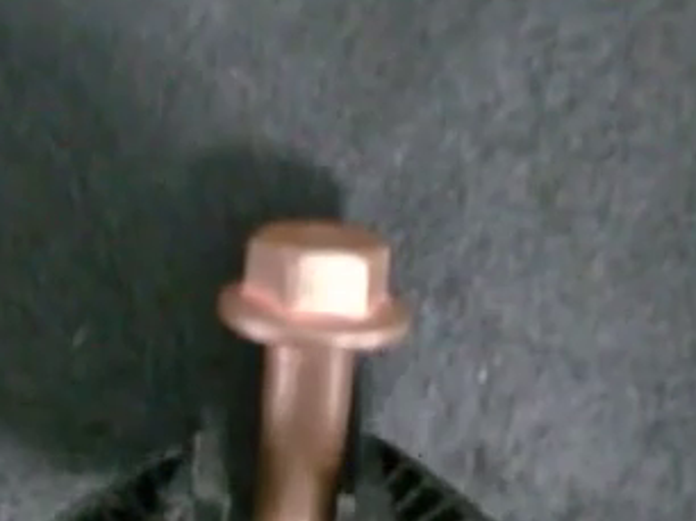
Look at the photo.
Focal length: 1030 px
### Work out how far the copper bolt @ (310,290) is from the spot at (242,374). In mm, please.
21 mm

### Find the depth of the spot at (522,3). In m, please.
0.112 m

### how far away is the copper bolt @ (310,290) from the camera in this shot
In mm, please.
103 mm

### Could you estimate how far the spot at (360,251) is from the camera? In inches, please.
4.1 in

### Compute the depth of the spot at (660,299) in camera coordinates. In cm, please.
12.1 cm

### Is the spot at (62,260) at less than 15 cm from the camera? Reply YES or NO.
YES

